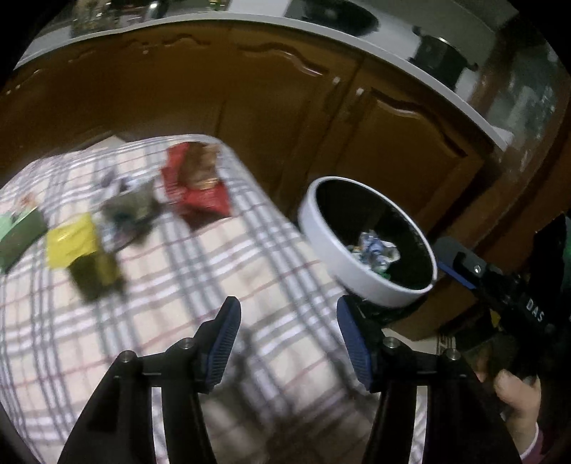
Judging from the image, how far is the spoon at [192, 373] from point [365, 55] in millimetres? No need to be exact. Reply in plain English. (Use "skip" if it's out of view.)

skip

